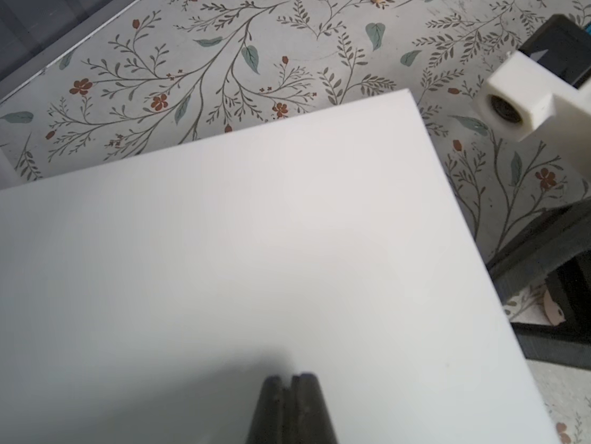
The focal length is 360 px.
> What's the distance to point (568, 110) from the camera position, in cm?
Approximately 15.1 centimetres
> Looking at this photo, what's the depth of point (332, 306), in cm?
Approximately 10.7 centimetres
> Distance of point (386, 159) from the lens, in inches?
Approximately 4.8 inches
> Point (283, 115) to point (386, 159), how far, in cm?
Approximately 18.8 centimetres
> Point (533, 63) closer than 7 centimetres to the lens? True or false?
False
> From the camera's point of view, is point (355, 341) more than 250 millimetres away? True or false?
False
